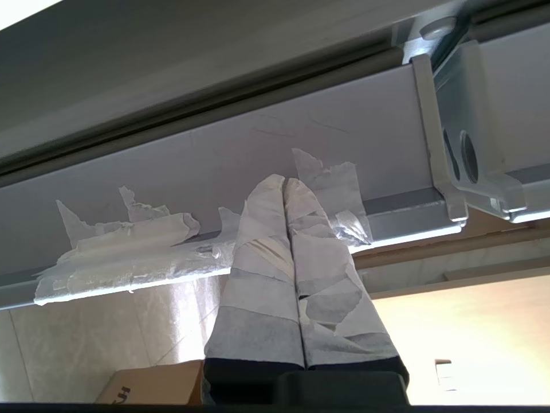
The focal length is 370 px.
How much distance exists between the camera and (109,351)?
4.890 feet

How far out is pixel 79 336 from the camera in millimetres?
1374

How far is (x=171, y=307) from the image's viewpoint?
193.4 centimetres

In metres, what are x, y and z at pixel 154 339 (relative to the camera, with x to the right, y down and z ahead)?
(-0.594, 0.648, 1.778)

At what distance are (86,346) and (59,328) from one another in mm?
143

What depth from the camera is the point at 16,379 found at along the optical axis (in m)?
1.102

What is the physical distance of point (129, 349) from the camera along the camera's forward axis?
160.5 centimetres

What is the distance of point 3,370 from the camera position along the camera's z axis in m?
1.072

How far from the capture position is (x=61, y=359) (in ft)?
4.160

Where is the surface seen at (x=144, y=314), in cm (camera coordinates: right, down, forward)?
(-64.1, 51.9, 175.7)

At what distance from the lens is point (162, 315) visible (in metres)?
1.860

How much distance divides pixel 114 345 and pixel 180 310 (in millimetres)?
456

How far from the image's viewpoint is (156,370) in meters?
1.507

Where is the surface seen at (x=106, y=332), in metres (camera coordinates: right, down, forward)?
(-0.709, 0.522, 1.501)
